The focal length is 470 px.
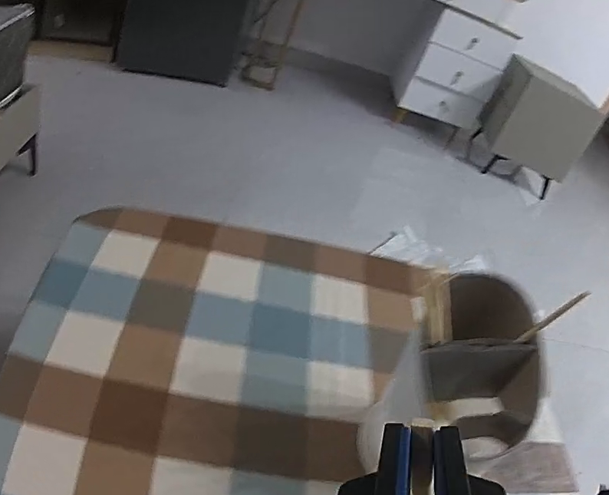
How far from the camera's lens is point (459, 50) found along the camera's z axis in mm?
1677

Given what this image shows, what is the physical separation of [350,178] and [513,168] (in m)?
0.959

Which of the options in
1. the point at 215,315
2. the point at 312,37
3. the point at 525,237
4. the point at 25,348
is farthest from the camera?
the point at 312,37

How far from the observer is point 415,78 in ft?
5.796

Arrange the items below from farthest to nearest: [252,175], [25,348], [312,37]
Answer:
[312,37] → [252,175] → [25,348]

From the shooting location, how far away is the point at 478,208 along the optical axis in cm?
157.6

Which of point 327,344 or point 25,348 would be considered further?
point 327,344

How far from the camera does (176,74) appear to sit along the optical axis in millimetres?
1742

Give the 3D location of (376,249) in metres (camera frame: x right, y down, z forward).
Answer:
(0.182, 0.004, 1.188)

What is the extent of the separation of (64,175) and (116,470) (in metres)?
1.032

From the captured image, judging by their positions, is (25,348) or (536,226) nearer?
(25,348)

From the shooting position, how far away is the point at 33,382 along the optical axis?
35.6 cm

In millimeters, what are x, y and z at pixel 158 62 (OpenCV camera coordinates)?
(-597, -724, 1695)

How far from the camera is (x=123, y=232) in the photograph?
524mm

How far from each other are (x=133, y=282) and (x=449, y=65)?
64.17 inches

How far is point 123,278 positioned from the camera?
1.551 feet

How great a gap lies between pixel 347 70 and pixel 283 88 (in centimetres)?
45.2

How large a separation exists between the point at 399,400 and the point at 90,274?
34.1cm

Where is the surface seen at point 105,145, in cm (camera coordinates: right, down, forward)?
(-59.5, -31.1, 129.0)

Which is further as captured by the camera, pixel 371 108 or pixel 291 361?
pixel 371 108

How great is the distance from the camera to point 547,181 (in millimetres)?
1784

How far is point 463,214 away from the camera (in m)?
1.511

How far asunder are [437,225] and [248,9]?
3.496 ft
